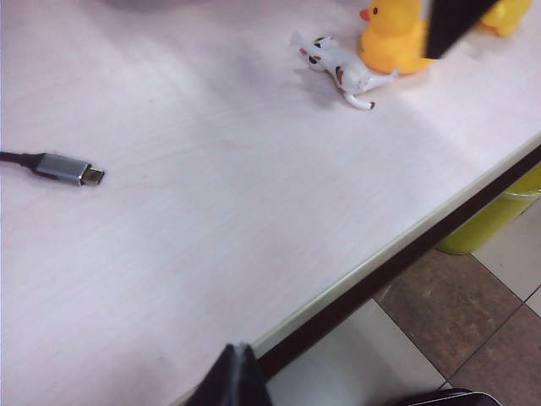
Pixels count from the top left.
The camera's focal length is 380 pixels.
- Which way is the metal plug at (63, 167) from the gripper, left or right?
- From what I can see, left.
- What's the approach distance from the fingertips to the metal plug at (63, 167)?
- Around 0.095 m to go.
